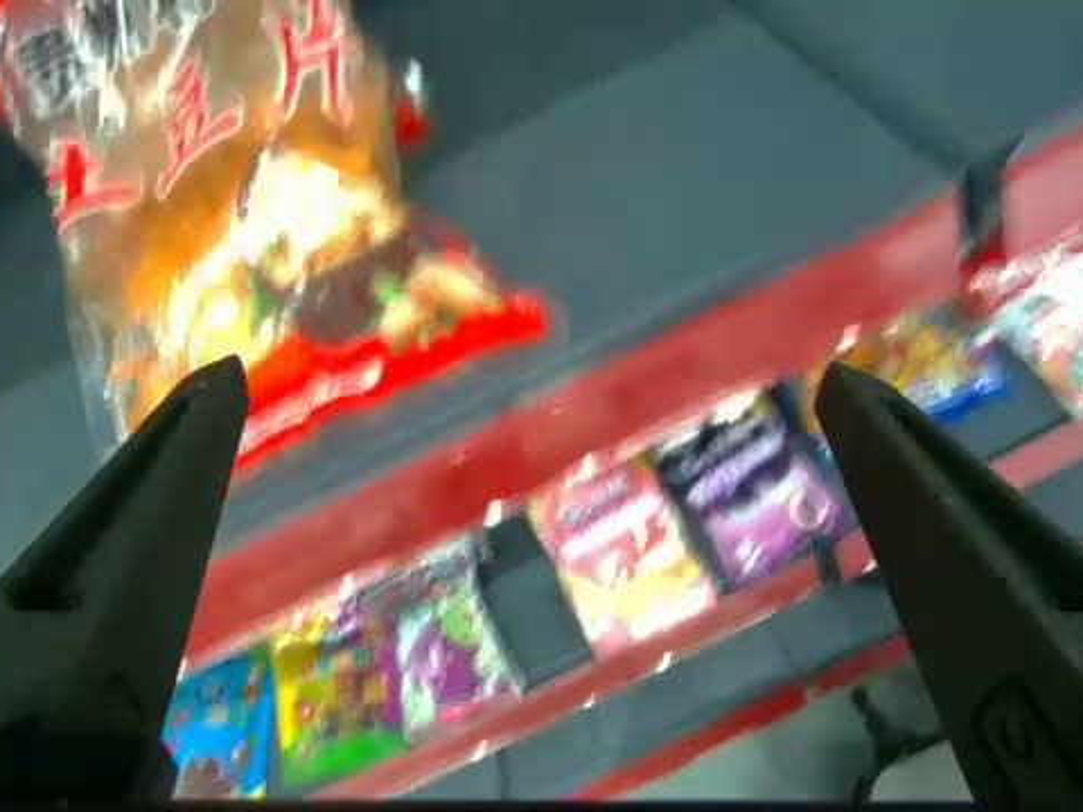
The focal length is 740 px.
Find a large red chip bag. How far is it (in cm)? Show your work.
Pixel: (199, 109)
Endpoints: (66, 258), (391, 116)
Span in the image = √((391 - 66)² + (258 - 116)²) = 355 px
True span ≈ 13.9 cm
Depth = focal length · true span / span in the image = 740 · 13.9 / 355 = 29.0 cm
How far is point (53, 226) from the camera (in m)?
0.416
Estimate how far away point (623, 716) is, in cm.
95.1
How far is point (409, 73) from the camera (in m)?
0.368
